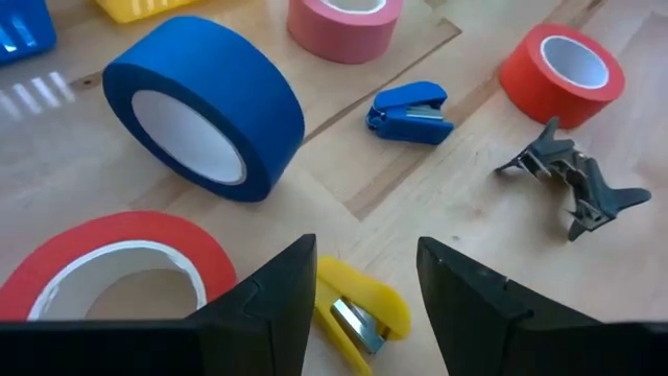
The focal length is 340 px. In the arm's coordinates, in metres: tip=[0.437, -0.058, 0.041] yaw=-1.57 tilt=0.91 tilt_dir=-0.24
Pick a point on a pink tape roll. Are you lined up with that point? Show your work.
Pink tape roll: pixel (341, 29)
Going straight down, the gripper lands at: (357, 259)
Offset right in the image ≈ -0.007 m
Offset up in the image ≈ 0.115 m
Image right, in the arm's axes = (cos(yaw), sin(yaw)) = (cos(-1.57), sin(-1.57)) = (0.001, -1.000)
Image up, in the arm's axes = (-sin(yaw), cos(yaw)) = (1.000, 0.001)
Move = offset right · image right + offset up · image up = -0.007 · (0.001, -1.000) + 0.115 · (1.000, 0.001) = (0.115, 0.007) m
Target = tip + move = (0.437, -0.058) + (0.115, 0.007) = (0.552, -0.051) m
Length of the move = √(0.115² + 0.007²) = 0.115 m
Lined up (within 0.02 m)? 0.115 ≥ 0.02, so no
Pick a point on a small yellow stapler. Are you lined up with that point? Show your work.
Small yellow stapler: pixel (362, 314)
Going straight down, the gripper lands at: (357, 259)
Offset right in the image ≈ 0.002 m
Offset up in the image ≈ -0.018 m
Image right, in the arm's axes = (cos(yaw), sin(yaw)) = (cos(-1.57), sin(-1.57)) = (0.001, -1.000)
Image up, in the arm's axes = (-sin(yaw), cos(yaw)) = (1.000, 0.001)
Move = offset right · image right + offset up · image up = 0.002 · (0.001, -1.000) + (-0.018) · (1.000, 0.001) = (-0.018, -0.002) m
Target = tip + move = (0.437, -0.058) + (-0.018, -0.002) = (0.419, -0.060) m
Length of the move = √((-0.018)² + (-0.002)²) = 0.018 m
Lined up (within 0.02 m)? 0.018 < 0.02, so yes
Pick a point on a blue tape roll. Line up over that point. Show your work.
Blue tape roll: pixel (203, 99)
Going straight down, the gripper lands at: (357, 259)
Offset right in the image ≈ -0.054 m
Offset up in the image ≈ 0.025 m
Image right, in the arm's axes = (cos(yaw), sin(yaw)) = (cos(-1.57), sin(-1.57)) = (0.001, -1.000)
Image up, in the arm's axes = (-sin(yaw), cos(yaw)) = (1.000, 0.001)
Move = offset right · image right + offset up · image up = -0.054 · (0.001, -1.000) + 0.025 · (1.000, 0.001) = (0.025, 0.054) m
Target = tip + move = (0.437, -0.058) + (0.025, 0.054) = (0.462, -0.004) m
Length of the move = √(0.025² + 0.054²) = 0.060 m
Already lined up (within 0.02 m)? 0.060 ≥ 0.02, so no
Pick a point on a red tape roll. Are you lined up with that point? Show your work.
Red tape roll: pixel (541, 69)
Going straight down, the gripper lands at: (357, 259)
Offset right in the image ≈ 0.102 m
Offset up in the image ≈ 0.108 m
Image right, in the arm's axes = (cos(yaw), sin(yaw)) = (cos(-1.57), sin(-1.57)) = (0.001, -1.000)
Image up, in the arm's axes = (-sin(yaw), cos(yaw)) = (1.000, 0.001)
Move = offset right · image right + offset up · image up = 0.102 · (0.001, -1.000) + 0.108 · (1.000, 0.001) = (0.108, -0.102) m
Target = tip + move = (0.437, -0.058) + (0.108, -0.102) = (0.545, -0.160) m
Length of the move = √(0.108² + (-0.102)²) = 0.149 m
Lined up (within 0.02 m)? 0.149 ≥ 0.02, so no
